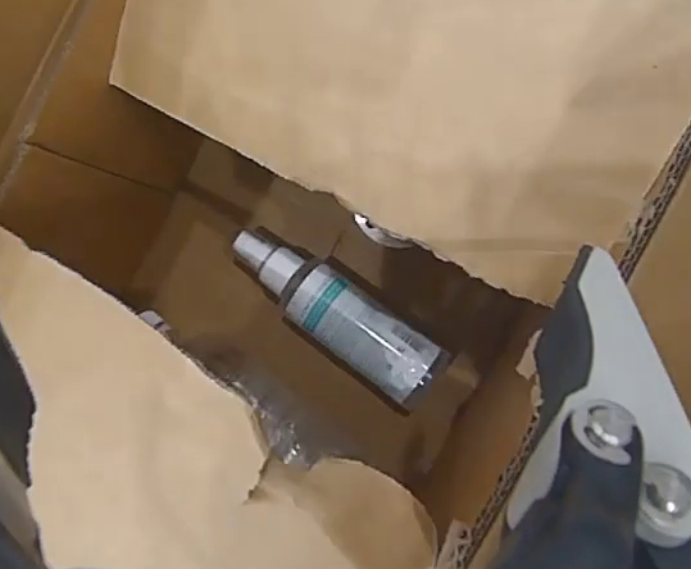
Query: I'm trying to figure out if the surface at (474, 95) or the small spray bottle located at (353, 322) is closer to the camera. Which?
Result: The surface at (474, 95).
Query: For the surface at (251, 28) and the surface at (76, 162), which is farther from the camera?
Result: The surface at (76, 162).
Query: Could you estimate how far the surface at (558, 232) is from the camera? No need to be exact.
Result: 0.23 metres.
Query: Give the depth of the surface at (630, 246) relative to the camera. No need to be exact.
Result: 0.21 metres.
Query: At what distance from the camera does the surface at (114, 505) appear? No need to be exact.
Result: 0.23 metres.
Query: Calculate the distance from the small spray bottle located at (353, 322) to the surface at (474, 95). No need to be exact.
Result: 0.15 metres.
